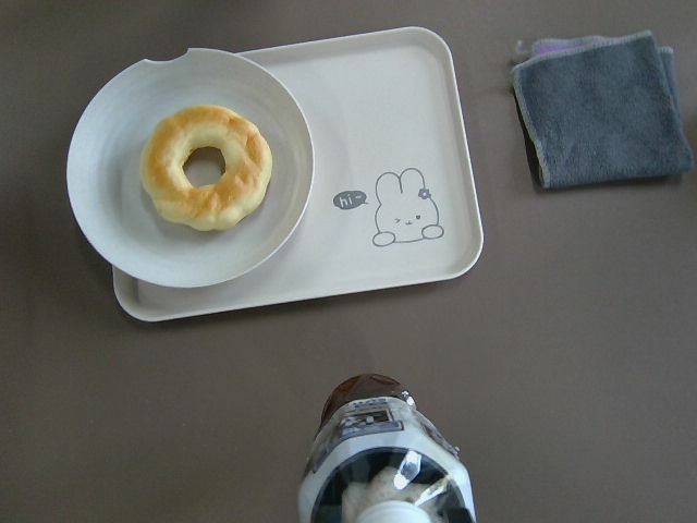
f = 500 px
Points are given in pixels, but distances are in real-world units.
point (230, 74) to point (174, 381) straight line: 26.3 centimetres
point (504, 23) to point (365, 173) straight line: 18.5 centimetres
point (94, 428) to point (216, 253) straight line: 17.5 centimetres
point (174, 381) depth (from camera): 41.5 centimetres
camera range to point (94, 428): 41.3 centimetres
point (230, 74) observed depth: 43.1 centimetres
